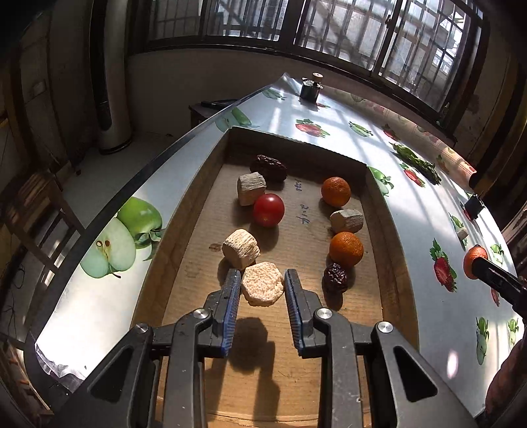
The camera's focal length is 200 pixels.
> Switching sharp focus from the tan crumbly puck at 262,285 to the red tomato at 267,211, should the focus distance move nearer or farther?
Farther.
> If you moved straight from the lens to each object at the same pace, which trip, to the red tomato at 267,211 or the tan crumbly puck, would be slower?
The red tomato.
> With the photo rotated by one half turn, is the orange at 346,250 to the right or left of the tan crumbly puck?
Left.
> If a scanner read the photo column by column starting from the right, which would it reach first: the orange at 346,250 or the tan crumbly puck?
The orange.
